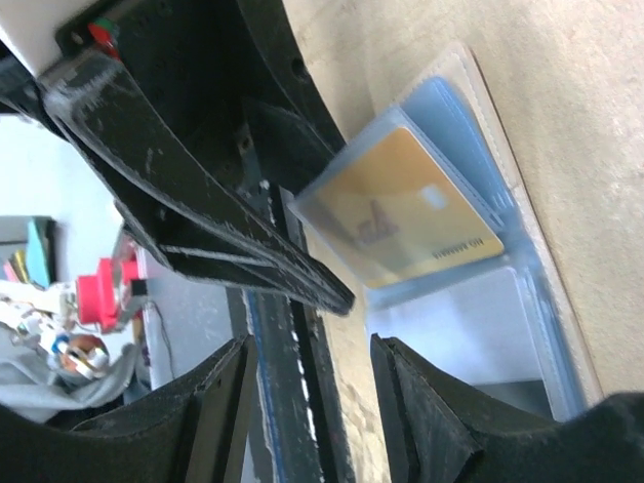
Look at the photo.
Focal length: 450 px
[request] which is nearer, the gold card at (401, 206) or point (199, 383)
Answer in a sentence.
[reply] Point (199, 383) is closer.
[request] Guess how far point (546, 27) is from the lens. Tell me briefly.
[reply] Close to 139 millimetres.
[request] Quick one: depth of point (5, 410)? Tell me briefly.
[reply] Estimated at 36 millimetres.
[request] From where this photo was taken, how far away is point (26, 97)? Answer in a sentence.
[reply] Point (26, 97) sits about 174 millimetres away.
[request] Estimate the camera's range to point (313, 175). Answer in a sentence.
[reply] The camera is 191 millimetres from point (313, 175).
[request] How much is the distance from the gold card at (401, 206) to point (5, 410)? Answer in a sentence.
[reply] That's roughly 146 millimetres.
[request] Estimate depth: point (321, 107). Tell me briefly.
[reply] Roughly 176 millimetres from the viewpoint.
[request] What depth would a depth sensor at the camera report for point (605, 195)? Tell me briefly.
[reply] About 127 millimetres.
